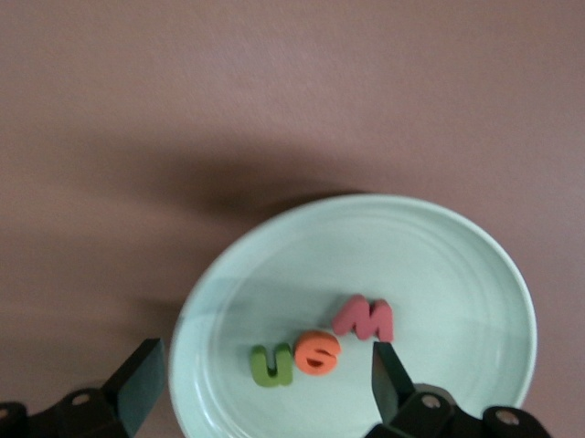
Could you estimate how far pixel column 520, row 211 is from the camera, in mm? 200 millimetres, roughly.
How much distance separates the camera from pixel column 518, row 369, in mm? Estimated at 199 millimetres.
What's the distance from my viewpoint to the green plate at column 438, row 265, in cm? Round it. Estimated at 20 centimetres.
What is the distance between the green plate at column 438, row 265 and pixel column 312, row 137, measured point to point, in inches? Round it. Close to 4 inches.
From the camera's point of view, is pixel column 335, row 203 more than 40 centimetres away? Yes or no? No
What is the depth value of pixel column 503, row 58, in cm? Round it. Somewhere near 18 centimetres.
